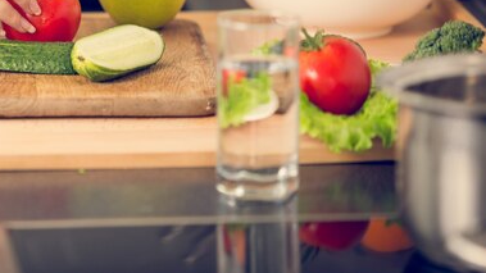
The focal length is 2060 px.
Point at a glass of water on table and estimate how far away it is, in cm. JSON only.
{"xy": [257, 104], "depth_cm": 142.2}
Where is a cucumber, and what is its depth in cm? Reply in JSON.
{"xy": [21, 57], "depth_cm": 164.8}
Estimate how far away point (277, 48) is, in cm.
142.1
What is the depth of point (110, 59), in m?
1.632
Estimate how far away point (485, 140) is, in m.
1.283
